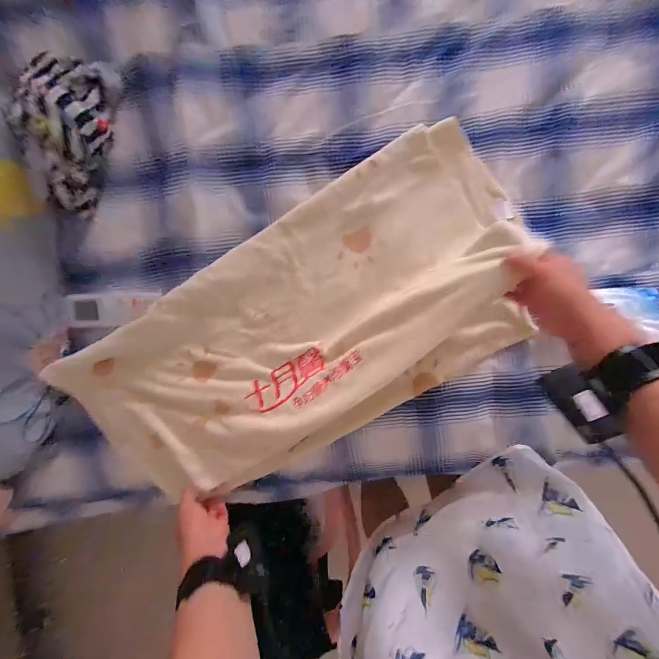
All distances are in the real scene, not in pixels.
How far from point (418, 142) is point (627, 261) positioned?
376mm

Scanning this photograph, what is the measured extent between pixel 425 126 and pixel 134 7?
1.472 ft

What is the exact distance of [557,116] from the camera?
1.663ft

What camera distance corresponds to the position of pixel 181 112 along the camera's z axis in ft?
1.674

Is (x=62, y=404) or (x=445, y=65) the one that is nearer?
(x=445, y=65)

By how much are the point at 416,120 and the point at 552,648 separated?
0.647 metres

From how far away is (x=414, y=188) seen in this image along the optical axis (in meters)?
0.501

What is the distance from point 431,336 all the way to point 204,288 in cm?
34.4

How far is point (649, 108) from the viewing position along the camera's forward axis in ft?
1.630

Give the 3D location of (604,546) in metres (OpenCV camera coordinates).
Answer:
(0.325, 0.256, 0.400)

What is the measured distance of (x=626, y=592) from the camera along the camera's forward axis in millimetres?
355

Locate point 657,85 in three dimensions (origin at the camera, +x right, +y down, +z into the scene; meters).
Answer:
(0.481, -0.358, 0.497)

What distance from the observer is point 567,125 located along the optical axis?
506 millimetres

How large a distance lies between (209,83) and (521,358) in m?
0.629

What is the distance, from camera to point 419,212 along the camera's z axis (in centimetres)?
50.3

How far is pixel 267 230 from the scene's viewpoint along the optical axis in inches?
20.43

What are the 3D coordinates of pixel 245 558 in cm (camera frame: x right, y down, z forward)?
(-9.4, 25.8, 38.2)

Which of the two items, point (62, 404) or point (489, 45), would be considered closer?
point (489, 45)

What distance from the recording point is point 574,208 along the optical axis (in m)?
0.508

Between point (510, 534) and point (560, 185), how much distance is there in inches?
20.36
